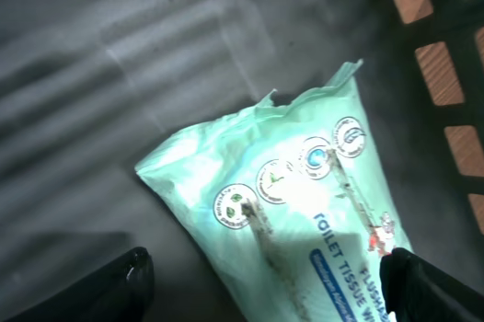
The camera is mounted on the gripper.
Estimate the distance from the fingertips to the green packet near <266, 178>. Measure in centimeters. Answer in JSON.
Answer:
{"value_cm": 2.7}
